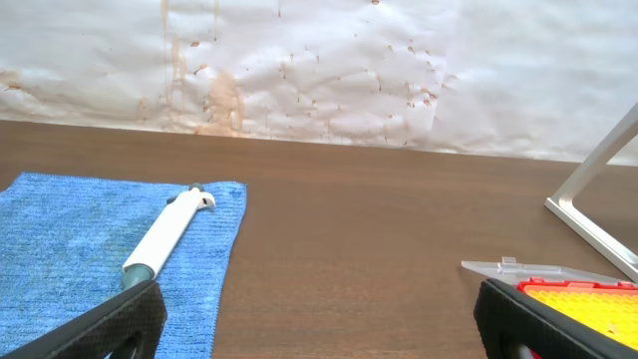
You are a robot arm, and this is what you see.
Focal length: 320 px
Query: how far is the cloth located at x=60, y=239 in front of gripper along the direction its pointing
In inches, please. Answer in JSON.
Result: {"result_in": 7.2}
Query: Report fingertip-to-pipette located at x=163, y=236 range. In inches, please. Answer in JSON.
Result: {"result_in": 10.9}
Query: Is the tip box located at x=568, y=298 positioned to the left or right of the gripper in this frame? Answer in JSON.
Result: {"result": "right"}
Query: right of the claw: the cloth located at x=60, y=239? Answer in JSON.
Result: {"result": false}
